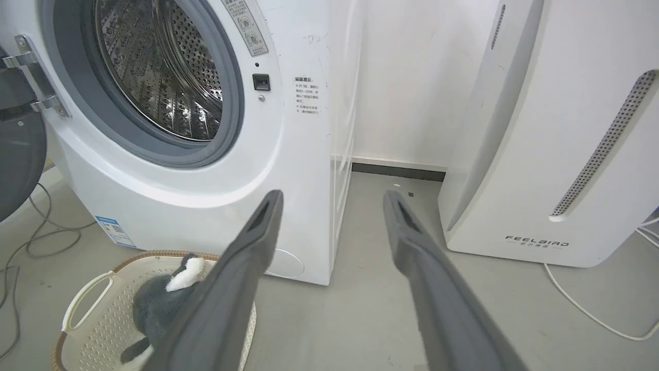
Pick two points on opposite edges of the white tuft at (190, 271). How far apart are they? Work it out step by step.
Real size: about 7.8 cm
Edges: (175, 290), (203, 258)
Size in pixels = sqrt((203 - 175)^2 + (290 - 258)^2) = 43 px
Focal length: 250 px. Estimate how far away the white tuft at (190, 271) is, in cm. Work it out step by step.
Distance = focal length * real size / size in pixels = 250 * 7.8 / 43 = 45.3 cm
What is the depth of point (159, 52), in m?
0.672
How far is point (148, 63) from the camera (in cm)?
65.2
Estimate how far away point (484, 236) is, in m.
0.626
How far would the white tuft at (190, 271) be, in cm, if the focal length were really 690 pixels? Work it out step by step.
Distance = focal length * real size / size in pixels = 690 * 7.8 / 43 = 125.2 cm
